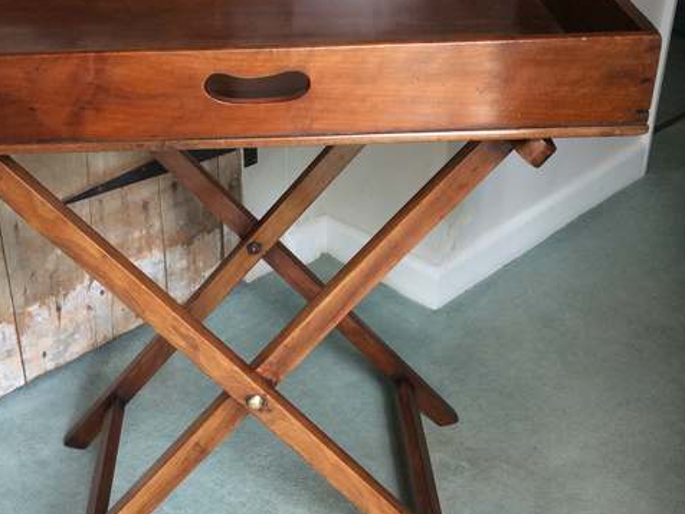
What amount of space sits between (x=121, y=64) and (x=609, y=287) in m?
1.59

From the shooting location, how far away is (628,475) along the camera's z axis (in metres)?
1.78

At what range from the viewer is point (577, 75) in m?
1.06

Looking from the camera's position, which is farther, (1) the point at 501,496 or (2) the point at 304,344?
(1) the point at 501,496

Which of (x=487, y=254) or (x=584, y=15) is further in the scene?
(x=487, y=254)

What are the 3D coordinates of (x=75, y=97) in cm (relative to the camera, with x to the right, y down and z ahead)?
(-28, -17, 102)

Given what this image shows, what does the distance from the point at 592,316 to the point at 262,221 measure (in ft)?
3.09

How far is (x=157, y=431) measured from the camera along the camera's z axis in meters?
1.85

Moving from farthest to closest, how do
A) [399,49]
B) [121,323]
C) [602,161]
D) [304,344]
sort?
[602,161], [121,323], [304,344], [399,49]

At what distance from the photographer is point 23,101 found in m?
1.02

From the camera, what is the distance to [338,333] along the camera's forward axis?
2.08 meters

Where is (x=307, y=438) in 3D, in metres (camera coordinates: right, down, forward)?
(-0.05, 0.25, 1.35)

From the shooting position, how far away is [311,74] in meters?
1.04

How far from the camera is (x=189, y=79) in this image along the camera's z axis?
3.36 feet

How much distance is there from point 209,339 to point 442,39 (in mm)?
477

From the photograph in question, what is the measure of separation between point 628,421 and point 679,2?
2.41 metres

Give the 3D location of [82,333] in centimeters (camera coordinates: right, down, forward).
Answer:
(-54, 16, 203)

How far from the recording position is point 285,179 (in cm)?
227

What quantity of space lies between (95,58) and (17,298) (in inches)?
38.8

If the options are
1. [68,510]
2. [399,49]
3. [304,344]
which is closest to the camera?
[399,49]

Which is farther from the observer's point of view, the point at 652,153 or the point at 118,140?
the point at 652,153

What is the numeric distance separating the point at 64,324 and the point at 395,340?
69 cm

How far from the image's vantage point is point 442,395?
6.45 feet
